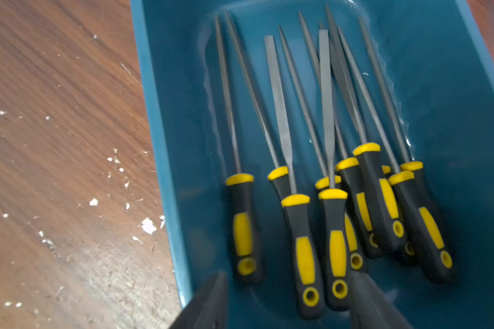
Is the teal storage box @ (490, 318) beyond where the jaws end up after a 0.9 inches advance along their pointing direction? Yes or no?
No.
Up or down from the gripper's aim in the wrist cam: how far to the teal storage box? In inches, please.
From the hand camera's perspective, the teal storage box is offset from the gripper centerline by 1.4 inches down.
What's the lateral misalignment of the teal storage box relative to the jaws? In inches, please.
The arm's lateral step to align the jaws with the teal storage box is 4.0 inches to the right.
